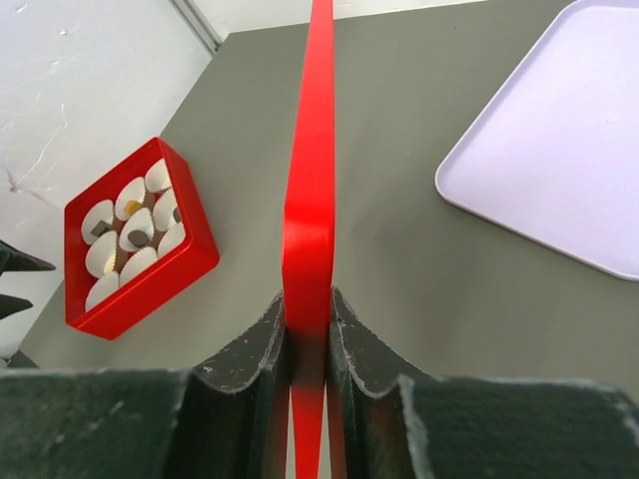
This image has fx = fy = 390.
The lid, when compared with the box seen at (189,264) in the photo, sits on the right.
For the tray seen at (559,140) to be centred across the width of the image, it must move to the left.
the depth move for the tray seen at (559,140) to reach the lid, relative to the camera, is closer
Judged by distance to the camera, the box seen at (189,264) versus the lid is farther.
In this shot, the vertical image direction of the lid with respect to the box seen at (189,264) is up.
